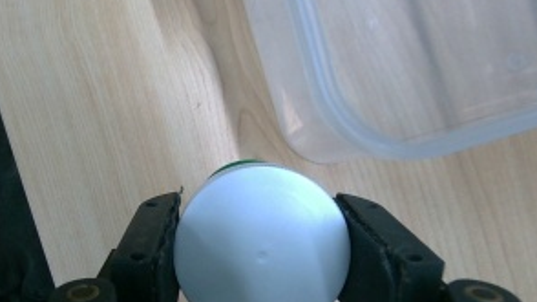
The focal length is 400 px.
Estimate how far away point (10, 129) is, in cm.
22.7
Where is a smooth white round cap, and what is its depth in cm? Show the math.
Position in the image: (260, 249)
Edge pixels: (176, 250), (349, 250)
Span in pixels = 349 − 176 = 173 px
True span ≈ 3.9 cm
Distance = focal length × true span ÷ span in pixels = 400 × 3.9 ÷ 173 = 9.0 cm
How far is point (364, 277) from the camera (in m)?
0.08
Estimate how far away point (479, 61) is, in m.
0.24
